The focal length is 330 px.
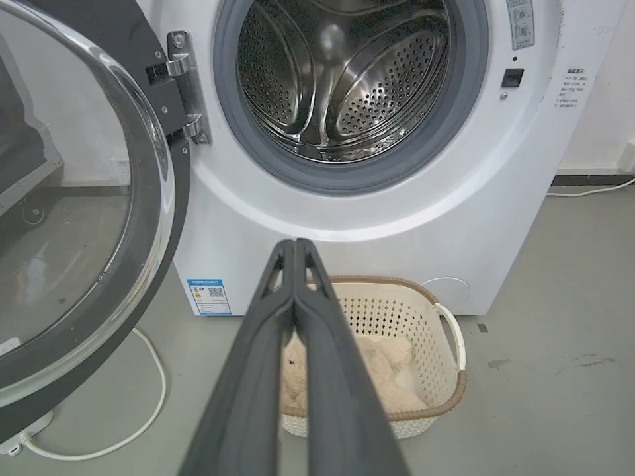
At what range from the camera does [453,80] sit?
41.2cm

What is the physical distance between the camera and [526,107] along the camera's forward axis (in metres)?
0.419

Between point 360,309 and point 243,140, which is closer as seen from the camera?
point 243,140

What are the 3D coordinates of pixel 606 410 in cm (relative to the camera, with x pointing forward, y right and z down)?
(55.1, 49.6, 29.6)

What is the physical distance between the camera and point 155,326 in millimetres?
699

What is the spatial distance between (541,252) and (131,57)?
0.977 m

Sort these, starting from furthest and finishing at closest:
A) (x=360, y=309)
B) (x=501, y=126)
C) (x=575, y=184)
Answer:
(x=575, y=184) > (x=360, y=309) > (x=501, y=126)

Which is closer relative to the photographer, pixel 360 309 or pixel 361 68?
pixel 360 309

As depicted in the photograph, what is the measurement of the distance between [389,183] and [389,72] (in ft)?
1.081

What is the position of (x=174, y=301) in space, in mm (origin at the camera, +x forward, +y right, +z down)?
(751, -338, 152)

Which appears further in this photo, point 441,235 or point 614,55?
point 614,55

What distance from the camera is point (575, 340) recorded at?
0.660 m

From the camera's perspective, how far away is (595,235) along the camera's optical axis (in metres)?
0.908

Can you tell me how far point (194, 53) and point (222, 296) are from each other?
1.410 feet

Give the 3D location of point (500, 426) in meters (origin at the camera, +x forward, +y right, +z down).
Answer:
(0.538, 0.301, 0.311)

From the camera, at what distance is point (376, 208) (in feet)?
1.707

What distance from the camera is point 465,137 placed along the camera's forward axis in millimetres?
449

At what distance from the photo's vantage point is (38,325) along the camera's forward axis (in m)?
0.302

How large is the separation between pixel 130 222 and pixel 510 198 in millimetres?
514

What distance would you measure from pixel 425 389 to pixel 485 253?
0.828 ft

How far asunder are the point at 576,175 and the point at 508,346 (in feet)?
2.491

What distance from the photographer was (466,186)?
48.8cm

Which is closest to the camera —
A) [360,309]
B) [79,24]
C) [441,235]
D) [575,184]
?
[79,24]
